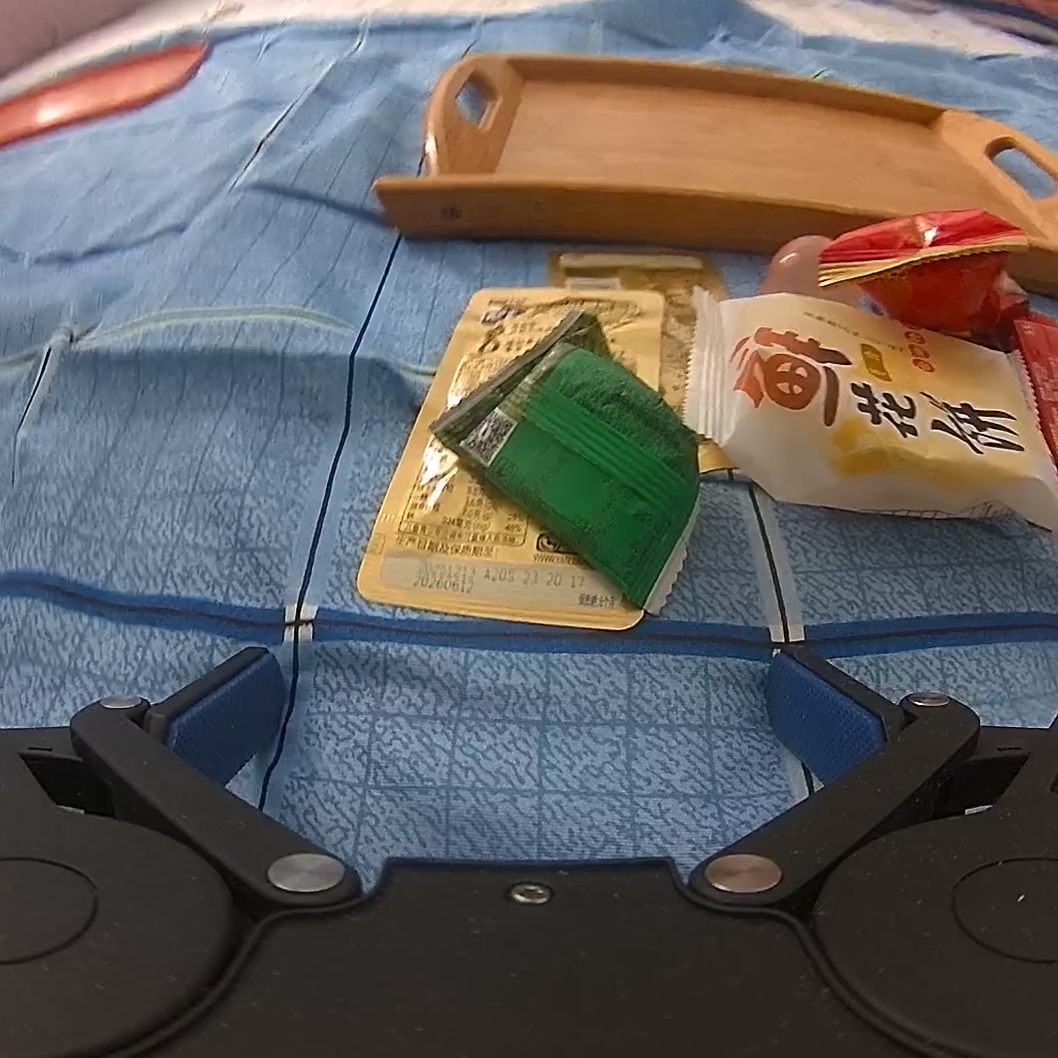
The crumpled red packet near (928, 263) to the flat gold packet near (425, 498), how far? In centimeters, please. Answer: 15cm
width of the green sachet near (584, 468)? In centimeters, please. Answer: 4cm
Checking: how far is the puffy white pastry bag near (883, 418) from the green sachet near (584, 468)? In centimeters, please. Answer: 7cm
How much is the distance from the blue checked sheet near (36, 408) to the wooden tray near (734, 198)? In centimeters, please. Answer: 26cm
